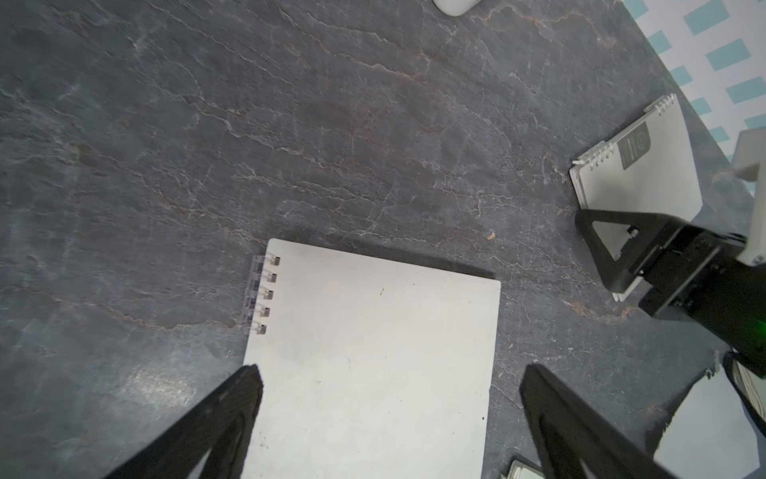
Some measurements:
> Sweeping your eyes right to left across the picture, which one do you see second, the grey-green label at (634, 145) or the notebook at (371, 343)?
the notebook
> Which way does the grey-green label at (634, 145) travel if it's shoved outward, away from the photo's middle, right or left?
right
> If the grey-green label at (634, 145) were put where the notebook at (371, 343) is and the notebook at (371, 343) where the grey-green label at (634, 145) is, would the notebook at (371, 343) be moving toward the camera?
no
